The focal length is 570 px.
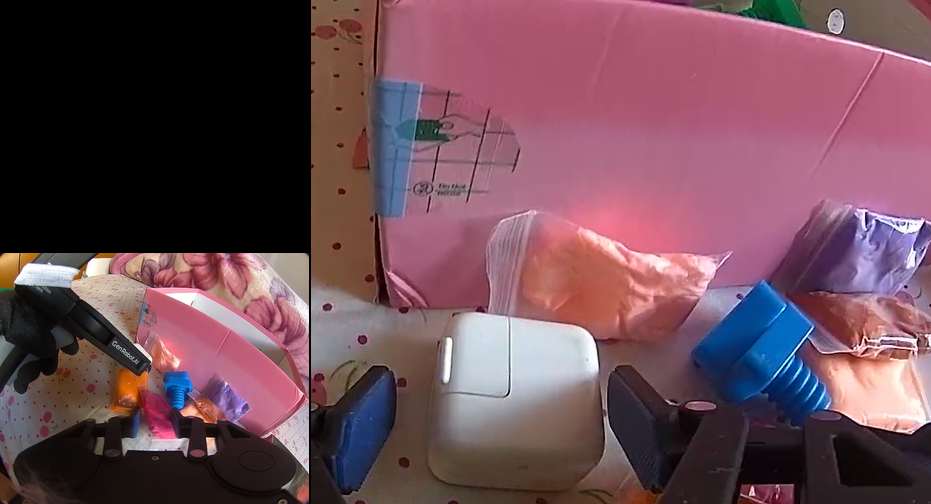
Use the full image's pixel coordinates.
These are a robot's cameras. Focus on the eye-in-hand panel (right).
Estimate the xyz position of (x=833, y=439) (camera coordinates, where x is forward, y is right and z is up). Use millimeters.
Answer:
(92, 38, -32)

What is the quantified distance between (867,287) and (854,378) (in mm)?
47

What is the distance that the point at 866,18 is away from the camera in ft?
1.034

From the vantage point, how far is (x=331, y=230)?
18.1cm

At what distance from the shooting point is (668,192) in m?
0.162

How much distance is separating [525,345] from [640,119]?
0.212ft

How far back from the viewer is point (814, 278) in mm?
217

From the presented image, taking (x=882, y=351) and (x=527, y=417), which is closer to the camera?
(x=527, y=417)

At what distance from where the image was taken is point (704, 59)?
0.424ft

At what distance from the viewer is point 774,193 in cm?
17.9

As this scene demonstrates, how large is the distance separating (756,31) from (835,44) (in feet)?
0.088

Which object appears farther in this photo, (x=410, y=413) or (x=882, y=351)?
(x=882, y=351)

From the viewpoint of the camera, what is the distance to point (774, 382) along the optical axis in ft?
0.549

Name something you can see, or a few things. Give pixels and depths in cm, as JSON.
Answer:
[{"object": "pink box", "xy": [662, 128], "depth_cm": 14.3}, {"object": "white charger", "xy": [516, 409], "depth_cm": 13.7}]

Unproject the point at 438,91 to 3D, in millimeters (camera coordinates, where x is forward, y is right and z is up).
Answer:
(115, -38, 34)

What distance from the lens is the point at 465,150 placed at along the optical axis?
13.0 cm

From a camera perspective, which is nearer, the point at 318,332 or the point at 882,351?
the point at 318,332

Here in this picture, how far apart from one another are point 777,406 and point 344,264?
0.147 metres
